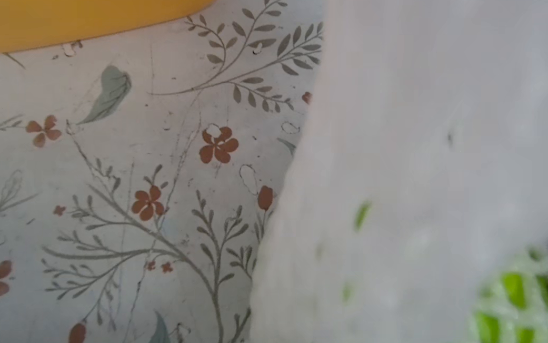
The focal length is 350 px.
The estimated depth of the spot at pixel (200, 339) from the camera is 0.125 m.
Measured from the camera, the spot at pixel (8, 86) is 0.146 m away.
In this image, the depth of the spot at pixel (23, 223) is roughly 0.131 m.
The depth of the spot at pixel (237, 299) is 0.130 m.
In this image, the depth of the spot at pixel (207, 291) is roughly 0.130 m.
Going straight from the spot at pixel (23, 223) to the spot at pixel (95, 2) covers 0.079 m.
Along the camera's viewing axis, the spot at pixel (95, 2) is 0.135 m out.
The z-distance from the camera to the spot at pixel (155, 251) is 0.132 m.
